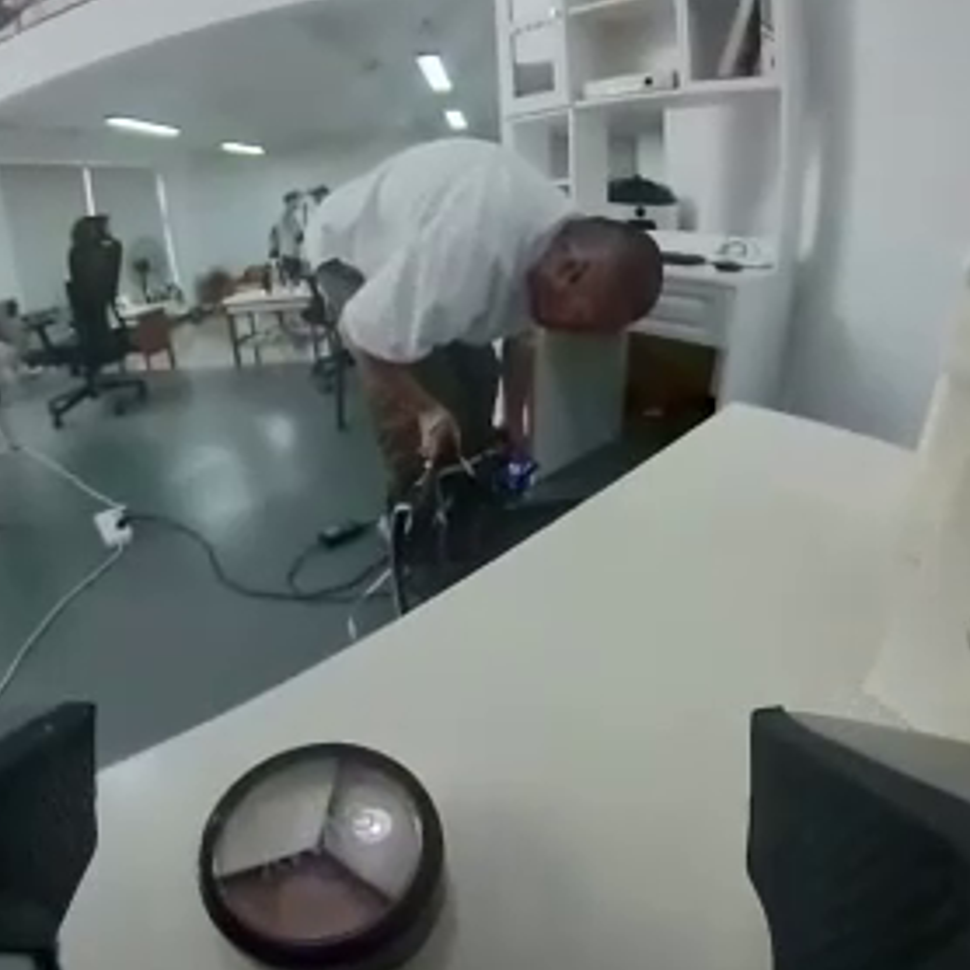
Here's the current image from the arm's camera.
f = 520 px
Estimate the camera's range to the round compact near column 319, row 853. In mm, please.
Roughly 96 millimetres from the viewpoint.
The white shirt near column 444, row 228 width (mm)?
444 millimetres, roughly.
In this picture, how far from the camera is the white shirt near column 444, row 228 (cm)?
Somewhere near 90.6 centimetres.
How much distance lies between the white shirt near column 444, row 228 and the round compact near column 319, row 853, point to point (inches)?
I get 37.4 inches.
